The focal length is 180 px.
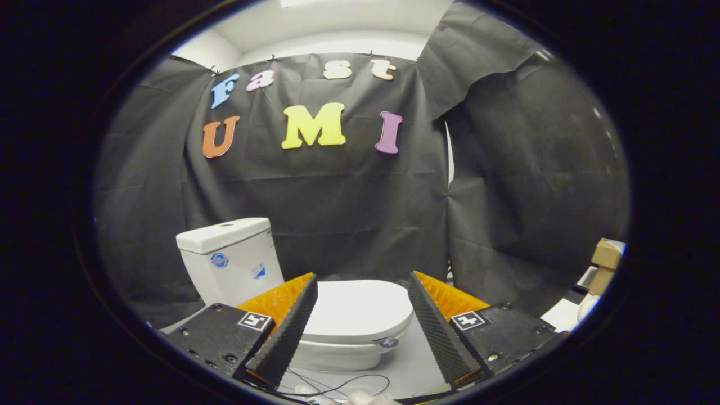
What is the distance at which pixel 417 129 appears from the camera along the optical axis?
3.353ft

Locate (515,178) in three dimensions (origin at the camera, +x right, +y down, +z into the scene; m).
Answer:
(0.540, -0.109, 0.473)

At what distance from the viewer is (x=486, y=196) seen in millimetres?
683

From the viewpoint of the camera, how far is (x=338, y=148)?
1.023 metres

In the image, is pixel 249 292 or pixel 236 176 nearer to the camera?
pixel 249 292

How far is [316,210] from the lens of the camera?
3.566 ft

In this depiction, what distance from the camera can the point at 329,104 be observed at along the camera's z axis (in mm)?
947

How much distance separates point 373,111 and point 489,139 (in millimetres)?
728

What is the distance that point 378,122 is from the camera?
101.9 centimetres

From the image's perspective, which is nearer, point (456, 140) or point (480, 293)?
point (480, 293)

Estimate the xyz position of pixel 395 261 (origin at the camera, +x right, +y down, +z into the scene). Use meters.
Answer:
(0.212, 0.452, 1.188)

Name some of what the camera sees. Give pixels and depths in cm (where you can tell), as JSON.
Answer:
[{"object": "bowl", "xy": [343, 354]}, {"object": "thin black cable", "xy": [343, 385]}, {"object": "black cloth wall", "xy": [360, 213], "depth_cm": 113.1}, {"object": "white tank", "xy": [230, 261], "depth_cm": 34.8}]

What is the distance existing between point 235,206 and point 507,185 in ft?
4.818

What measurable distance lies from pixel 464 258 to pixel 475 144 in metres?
0.672

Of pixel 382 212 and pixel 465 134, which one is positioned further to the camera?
pixel 382 212

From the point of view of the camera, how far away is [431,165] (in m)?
1.017

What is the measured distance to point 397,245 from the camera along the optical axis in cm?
118.0

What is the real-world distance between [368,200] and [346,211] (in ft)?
0.509
